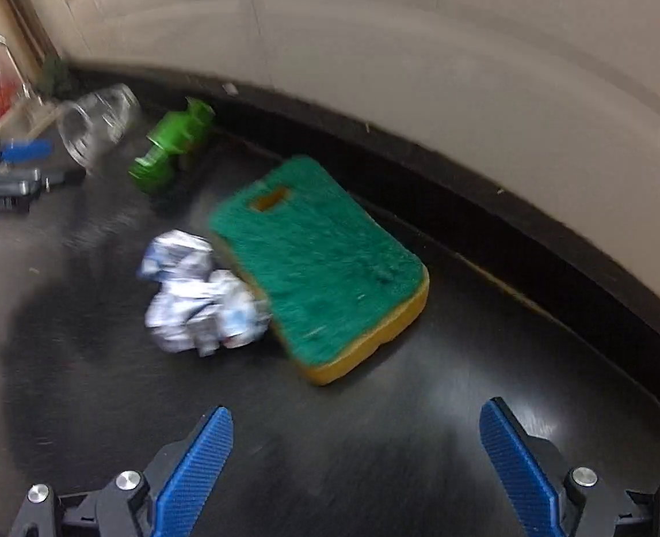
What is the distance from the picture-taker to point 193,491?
0.250 ft

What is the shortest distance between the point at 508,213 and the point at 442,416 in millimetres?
93

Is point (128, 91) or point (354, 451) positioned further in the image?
point (128, 91)

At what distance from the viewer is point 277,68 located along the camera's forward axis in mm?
189

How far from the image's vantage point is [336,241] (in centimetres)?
15.1

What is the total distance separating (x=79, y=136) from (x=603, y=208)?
1.379ft

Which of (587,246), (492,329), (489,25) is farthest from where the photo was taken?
(492,329)

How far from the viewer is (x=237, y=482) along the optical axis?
0.427ft

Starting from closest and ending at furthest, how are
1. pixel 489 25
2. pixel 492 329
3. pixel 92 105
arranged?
pixel 489 25, pixel 492 329, pixel 92 105

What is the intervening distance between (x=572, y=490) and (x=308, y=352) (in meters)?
0.100

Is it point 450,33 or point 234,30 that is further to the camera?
point 234,30

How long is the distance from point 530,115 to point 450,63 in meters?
0.037

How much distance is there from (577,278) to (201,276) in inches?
6.47

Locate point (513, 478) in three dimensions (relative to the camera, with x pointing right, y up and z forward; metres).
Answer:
(0.051, -0.058, 0.076)

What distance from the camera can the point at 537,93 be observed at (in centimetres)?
10.1

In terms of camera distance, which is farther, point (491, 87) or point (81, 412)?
point (81, 412)

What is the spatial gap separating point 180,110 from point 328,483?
307 millimetres

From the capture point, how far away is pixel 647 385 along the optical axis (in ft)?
0.394

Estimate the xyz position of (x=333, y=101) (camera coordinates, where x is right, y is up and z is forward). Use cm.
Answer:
(0.0, 9.3, 18.2)

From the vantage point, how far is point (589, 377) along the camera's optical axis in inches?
5.22

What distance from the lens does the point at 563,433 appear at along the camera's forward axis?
0.400ft

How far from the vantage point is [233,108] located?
0.224 meters

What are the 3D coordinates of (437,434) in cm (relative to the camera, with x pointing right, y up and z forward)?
(4.5, -6.9, 13.2)
